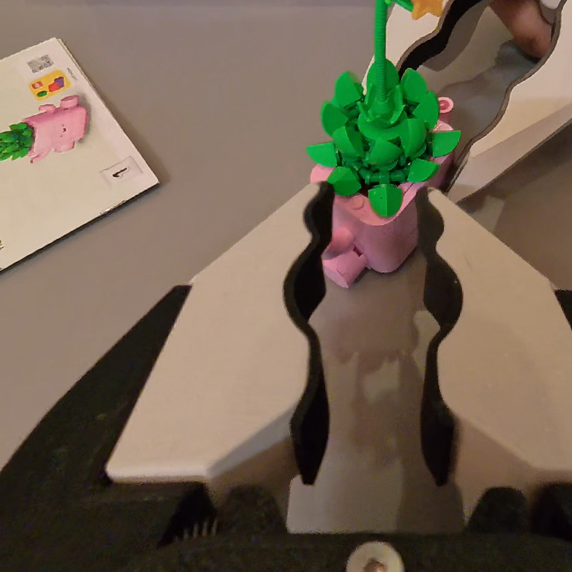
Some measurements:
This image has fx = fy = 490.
dist the pink pot near (x=371, y=238) to the grey table near (x=50, y=381) ... 0.130 m
the thin green stem near (x=380, y=25) → the point at (x=364, y=555) length ... 0.113 m
camera distance difference the grey table near (x=50, y=381) vs the thin green stem near (x=380, y=25) ... 0.093 m
camera range to the pink pot near (x=371, y=238) ... 0.170 m
the point at (x=138, y=155) z distance from camera ... 0.242 m
